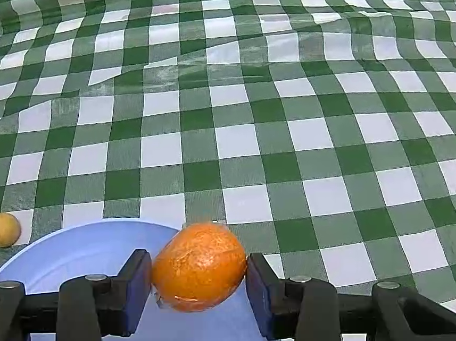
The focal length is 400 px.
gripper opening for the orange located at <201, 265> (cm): 3.4
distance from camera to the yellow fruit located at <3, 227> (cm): 27.5
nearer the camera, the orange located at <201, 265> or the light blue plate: orange
